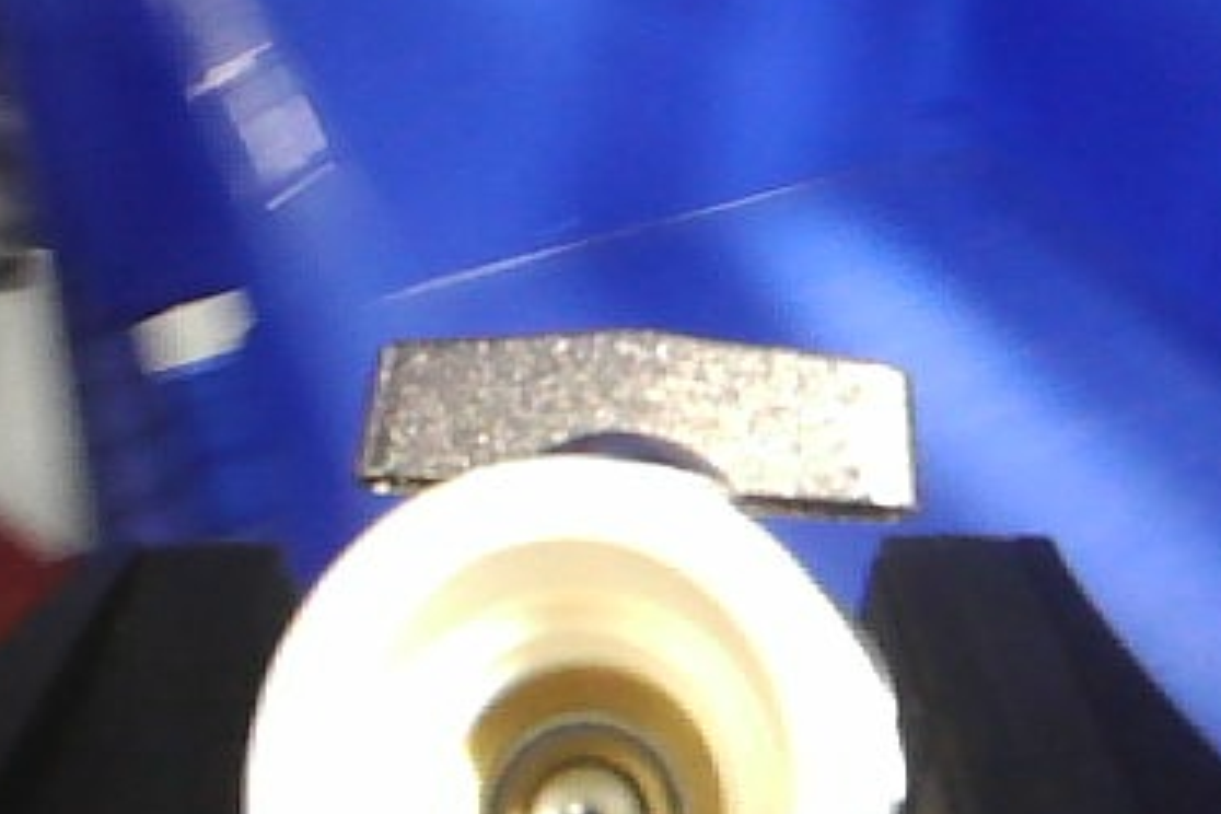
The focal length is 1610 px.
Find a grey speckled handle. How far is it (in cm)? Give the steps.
Position in the image: (638, 418)
Endpoints: (368, 405), (912, 433)
Span in pixels = sqrt((912 - 368)^2 + (433 - 405)^2) = 545 px
Real span ≈ 3.8 cm
Depth = focal length * real span / span in pixels = 1610 * 3.8 / 545 = 11.2 cm
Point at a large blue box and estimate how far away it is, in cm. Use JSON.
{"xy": [1114, 221], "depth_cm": 58.9}
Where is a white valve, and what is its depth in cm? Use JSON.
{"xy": [576, 779], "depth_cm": 10.0}
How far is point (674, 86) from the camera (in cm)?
62.1
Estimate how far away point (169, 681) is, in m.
0.094
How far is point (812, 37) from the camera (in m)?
0.635
